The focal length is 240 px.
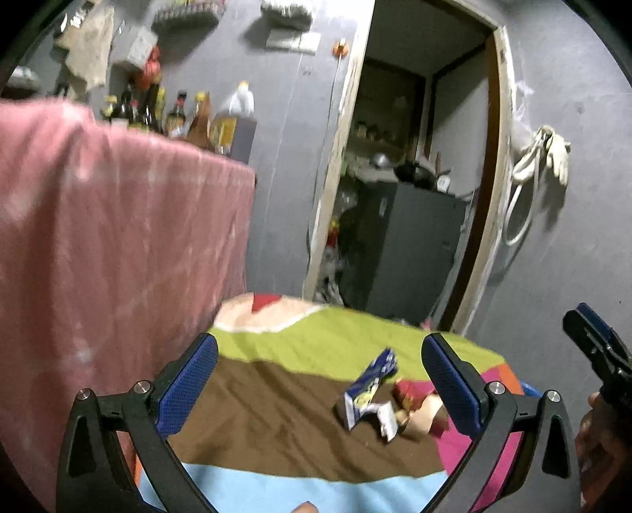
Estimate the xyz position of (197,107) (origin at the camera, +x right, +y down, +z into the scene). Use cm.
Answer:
(-30.8, -40.9, 46.6)

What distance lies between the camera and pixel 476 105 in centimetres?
102.7

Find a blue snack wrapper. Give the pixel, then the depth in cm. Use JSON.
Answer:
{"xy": [369, 385], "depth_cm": 23.6}

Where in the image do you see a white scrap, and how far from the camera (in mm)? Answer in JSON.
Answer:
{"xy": [386, 421], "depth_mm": 187}

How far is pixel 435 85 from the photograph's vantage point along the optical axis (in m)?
1.49

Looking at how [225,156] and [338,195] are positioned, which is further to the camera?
[338,195]

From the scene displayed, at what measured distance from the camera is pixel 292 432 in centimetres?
18.0

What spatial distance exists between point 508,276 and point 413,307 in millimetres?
587

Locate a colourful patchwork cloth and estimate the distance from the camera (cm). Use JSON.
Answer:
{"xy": [277, 426], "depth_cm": 18.2}

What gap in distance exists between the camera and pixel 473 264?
0.90 m

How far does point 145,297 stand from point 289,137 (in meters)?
0.63

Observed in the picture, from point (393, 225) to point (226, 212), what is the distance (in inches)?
35.80

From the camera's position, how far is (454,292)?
3.297ft

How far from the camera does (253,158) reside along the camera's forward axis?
659mm

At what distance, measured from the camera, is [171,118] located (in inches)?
20.69

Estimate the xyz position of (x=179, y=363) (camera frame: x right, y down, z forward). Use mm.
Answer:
(-54, 38, 78)

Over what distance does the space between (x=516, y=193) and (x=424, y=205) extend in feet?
1.71

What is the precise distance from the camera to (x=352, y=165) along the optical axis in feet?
6.09

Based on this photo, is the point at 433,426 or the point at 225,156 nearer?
the point at 433,426

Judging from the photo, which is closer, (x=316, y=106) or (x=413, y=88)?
(x=316, y=106)
